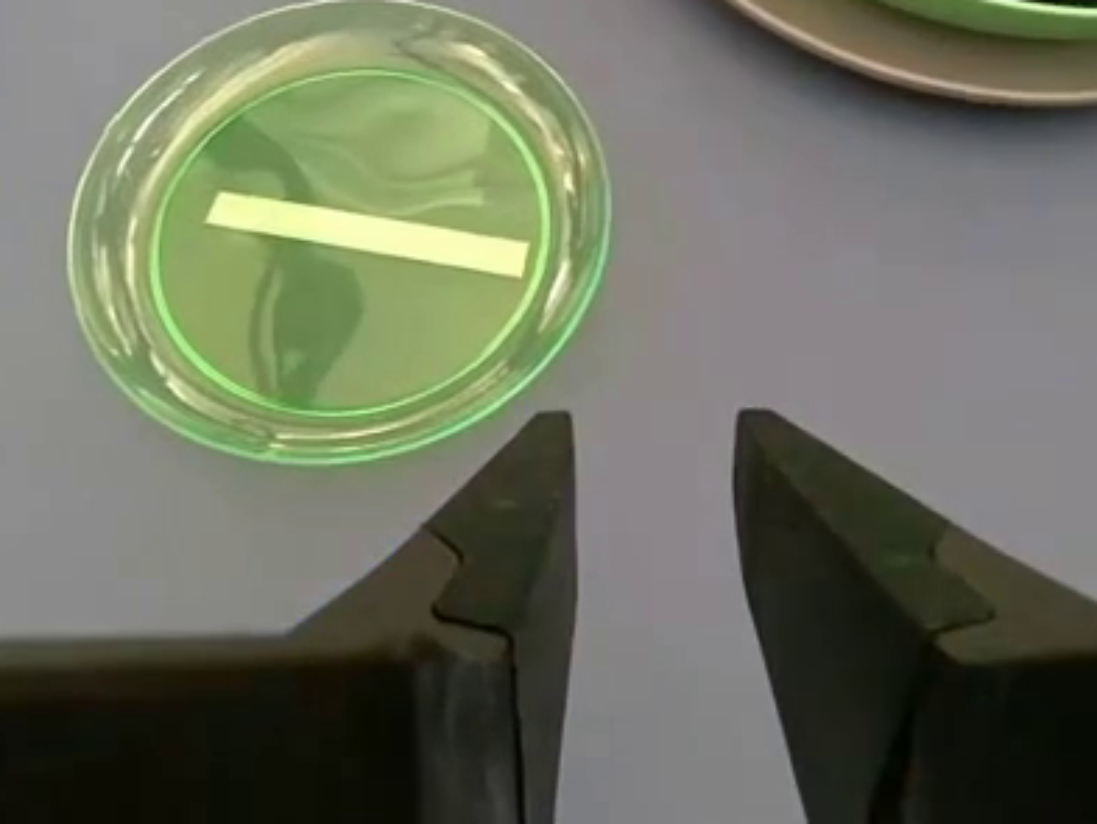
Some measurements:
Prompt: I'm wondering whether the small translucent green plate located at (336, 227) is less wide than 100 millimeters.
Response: no

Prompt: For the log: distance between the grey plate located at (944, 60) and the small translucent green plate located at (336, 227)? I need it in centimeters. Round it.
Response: 20 centimeters

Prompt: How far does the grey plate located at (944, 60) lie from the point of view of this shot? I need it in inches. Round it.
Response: 11 inches

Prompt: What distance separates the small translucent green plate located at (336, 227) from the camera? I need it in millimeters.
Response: 276 millimeters

